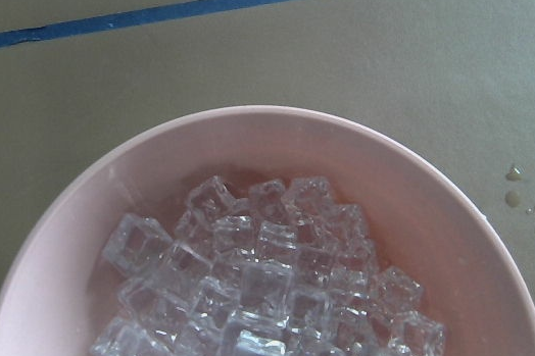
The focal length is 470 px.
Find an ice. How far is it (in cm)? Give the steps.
Pixel: (136, 245)
Edge pixels: (115, 267), (156, 220)
Apparent span = sqrt((156 - 115)**2 + (267 - 220)**2) = 62 px
True span ~ 3.0 cm
Distance from the camera = focal length * true span / apparent span = 470 * 3.0 / 62 = 22.7 cm
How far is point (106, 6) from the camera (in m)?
0.305
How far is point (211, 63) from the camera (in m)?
0.295
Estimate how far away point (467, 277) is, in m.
0.194
